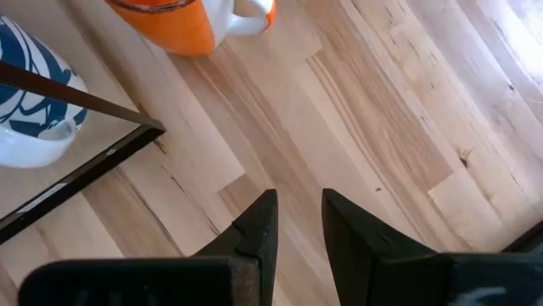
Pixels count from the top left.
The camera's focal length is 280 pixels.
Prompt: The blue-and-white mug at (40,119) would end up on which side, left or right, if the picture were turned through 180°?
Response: right

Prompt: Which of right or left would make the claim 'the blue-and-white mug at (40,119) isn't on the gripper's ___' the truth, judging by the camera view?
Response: right

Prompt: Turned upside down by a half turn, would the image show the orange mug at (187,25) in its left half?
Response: no

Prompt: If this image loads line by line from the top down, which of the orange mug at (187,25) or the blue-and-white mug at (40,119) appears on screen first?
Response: the orange mug

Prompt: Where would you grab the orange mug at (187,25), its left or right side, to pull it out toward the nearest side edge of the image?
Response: left

